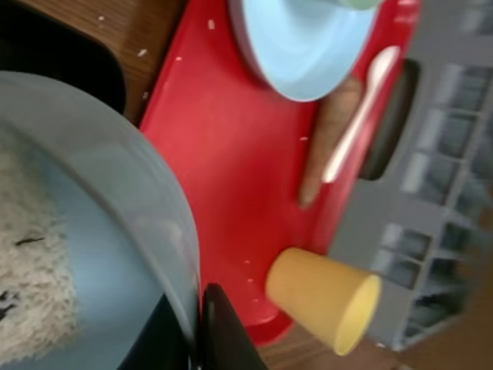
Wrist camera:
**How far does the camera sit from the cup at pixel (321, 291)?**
13.8 inches.

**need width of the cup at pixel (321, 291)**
2.5 inches.

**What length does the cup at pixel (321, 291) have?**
3.9 inches.

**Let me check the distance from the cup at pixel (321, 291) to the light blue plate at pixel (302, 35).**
8.4 inches.

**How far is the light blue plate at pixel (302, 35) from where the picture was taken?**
12.3 inches.

